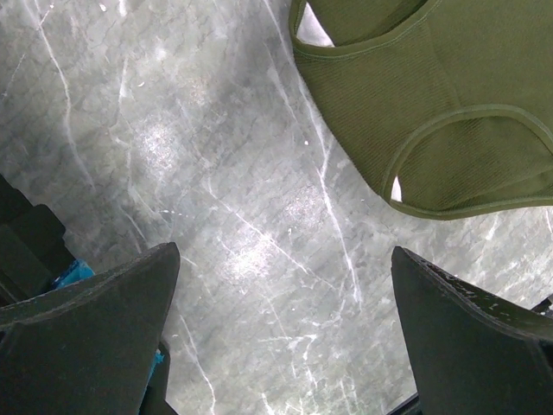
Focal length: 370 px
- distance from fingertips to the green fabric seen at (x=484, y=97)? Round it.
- Roughly 19 cm.
